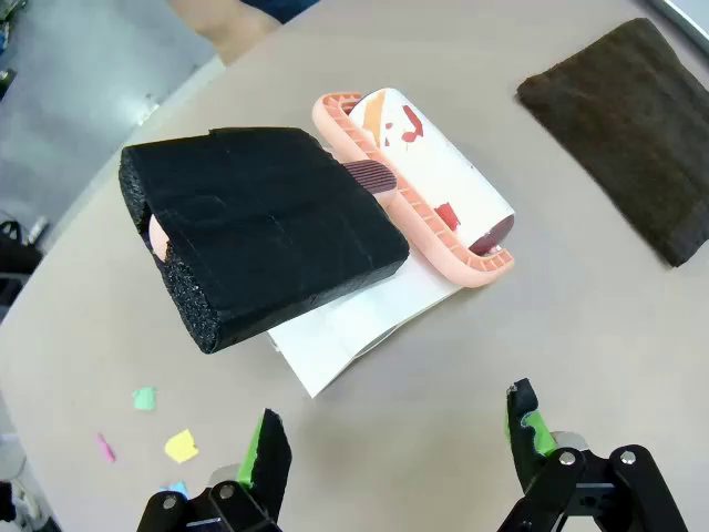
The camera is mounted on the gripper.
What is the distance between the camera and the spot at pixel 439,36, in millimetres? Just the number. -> 272
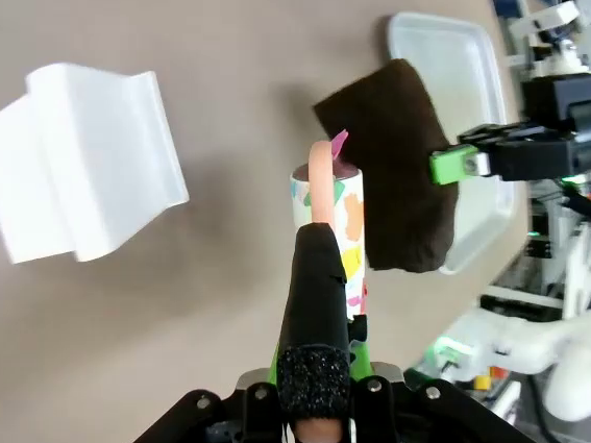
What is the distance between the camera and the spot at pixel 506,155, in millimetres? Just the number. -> 245
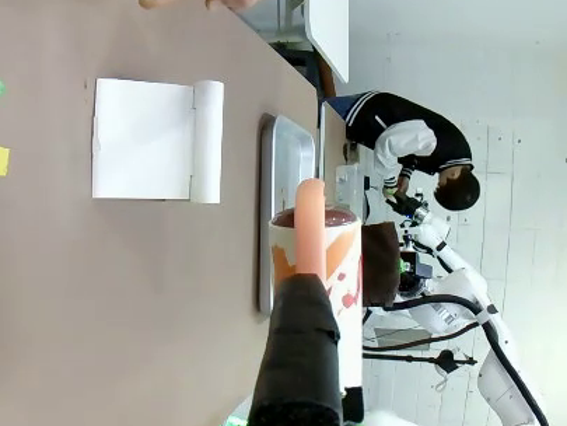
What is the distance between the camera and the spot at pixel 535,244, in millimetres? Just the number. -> 3593
